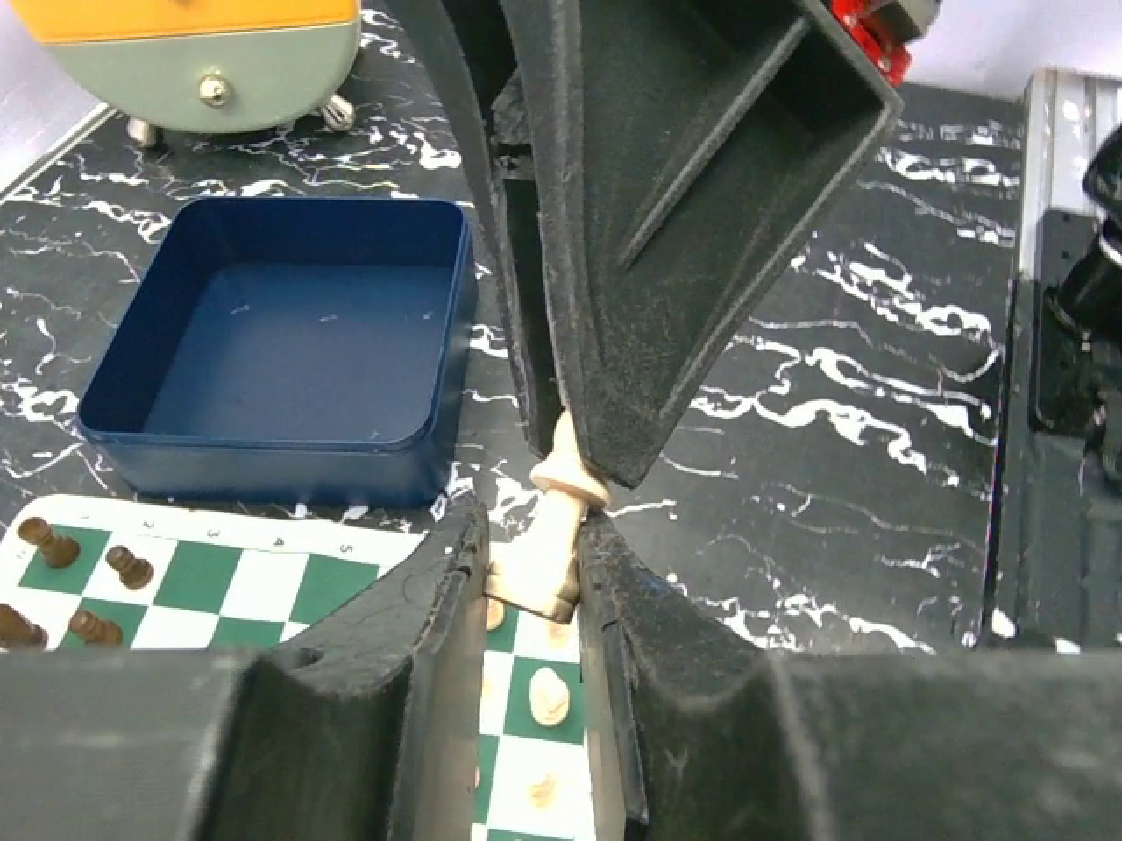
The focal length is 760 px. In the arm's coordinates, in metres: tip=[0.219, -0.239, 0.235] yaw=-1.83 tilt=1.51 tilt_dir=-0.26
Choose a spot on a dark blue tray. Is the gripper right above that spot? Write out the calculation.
Dark blue tray: pixel (288, 342)
Where the gripper would land: (542, 771)
Gap right in the image ≈ -0.160 m
Gap up in the image ≈ 0.250 m
Image right, in the arm's axes = (cos(yaw), sin(yaw)) = (cos(-1.83), sin(-1.83)) = (-0.256, -0.967)
Image up, in the arm's axes = (-sin(yaw), cos(yaw)) = (0.967, -0.256)
Move = gap right * image right + gap up * image up = -0.160 * (-0.256, -0.967) + 0.250 * (0.967, -0.256) = (0.283, 0.091) m
New position = tip + move = (0.219, -0.239) + (0.283, 0.091) = (0.502, -0.148) m
Distance to move = sqrt(0.283^2 + 0.091^2) = 0.297 m
Lined up (within 0.02 m)? 0.297 >= 0.02, so no
